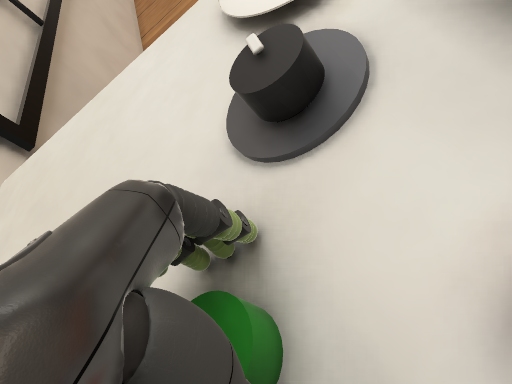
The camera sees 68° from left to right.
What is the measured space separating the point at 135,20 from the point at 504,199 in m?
3.190

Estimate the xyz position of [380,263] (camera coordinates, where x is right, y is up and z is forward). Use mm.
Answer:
(58, -33, 178)

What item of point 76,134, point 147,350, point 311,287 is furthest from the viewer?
point 76,134

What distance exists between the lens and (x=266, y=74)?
234mm

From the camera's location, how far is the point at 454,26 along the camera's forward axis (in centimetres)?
21.8

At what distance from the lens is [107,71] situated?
186.3 centimetres

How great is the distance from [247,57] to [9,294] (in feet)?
0.709

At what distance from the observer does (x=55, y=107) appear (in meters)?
1.306

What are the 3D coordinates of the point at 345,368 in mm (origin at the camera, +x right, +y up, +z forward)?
(39, -76, 165)

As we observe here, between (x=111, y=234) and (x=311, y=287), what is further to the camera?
(x=311, y=287)

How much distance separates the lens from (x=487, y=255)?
0.506 feet

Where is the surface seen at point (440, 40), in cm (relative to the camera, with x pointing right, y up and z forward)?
(10.6, 8.7, 21.9)

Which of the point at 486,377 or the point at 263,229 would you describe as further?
the point at 263,229

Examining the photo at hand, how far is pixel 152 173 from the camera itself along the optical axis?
32.8 centimetres

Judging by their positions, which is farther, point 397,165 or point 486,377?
point 397,165

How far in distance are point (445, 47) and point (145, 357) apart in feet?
0.716

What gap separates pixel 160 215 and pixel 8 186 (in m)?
0.503

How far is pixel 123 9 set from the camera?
279.6cm

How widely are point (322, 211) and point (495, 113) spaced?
0.311 ft

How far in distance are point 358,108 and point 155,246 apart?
16.3cm

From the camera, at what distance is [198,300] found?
0.195 meters

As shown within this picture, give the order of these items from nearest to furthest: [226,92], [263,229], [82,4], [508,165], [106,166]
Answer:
[508,165] → [263,229] → [226,92] → [106,166] → [82,4]

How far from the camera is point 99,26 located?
2154 millimetres
